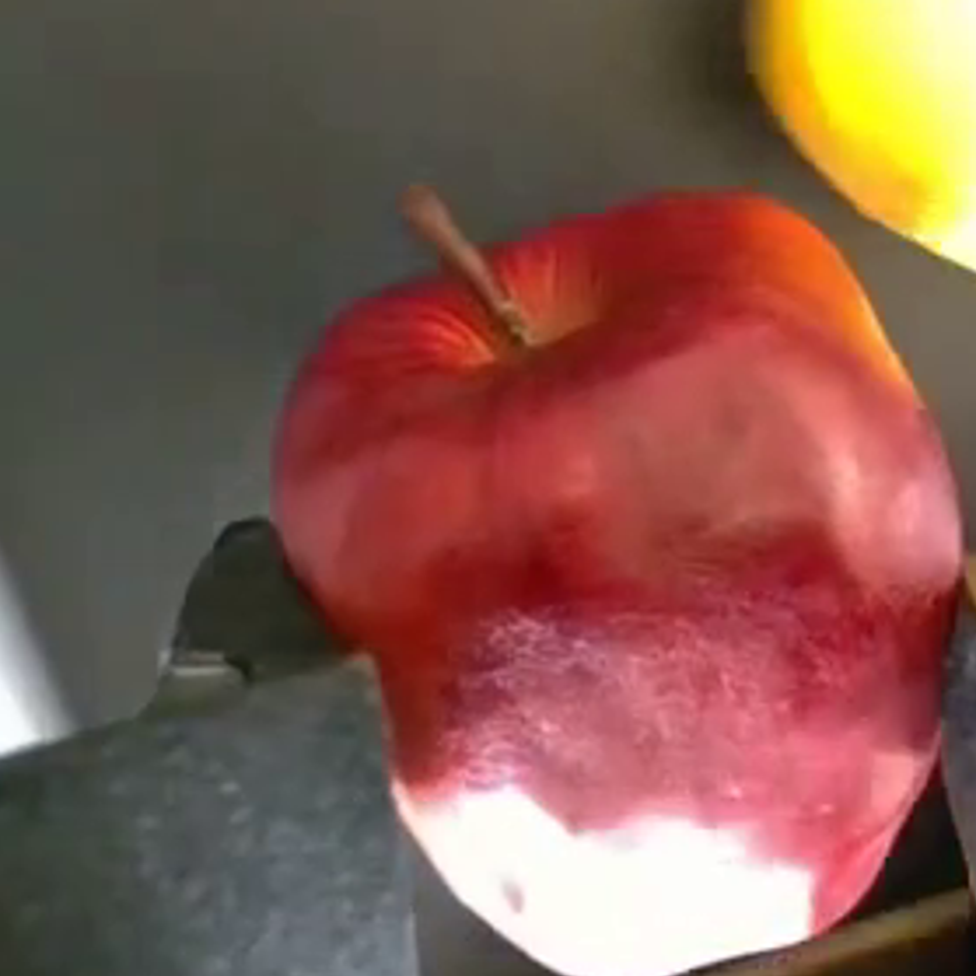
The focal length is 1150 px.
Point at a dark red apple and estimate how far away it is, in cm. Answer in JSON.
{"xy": [631, 617], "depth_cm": 8.3}
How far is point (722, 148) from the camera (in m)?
0.159
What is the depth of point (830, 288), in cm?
10.4
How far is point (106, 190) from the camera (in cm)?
14.1
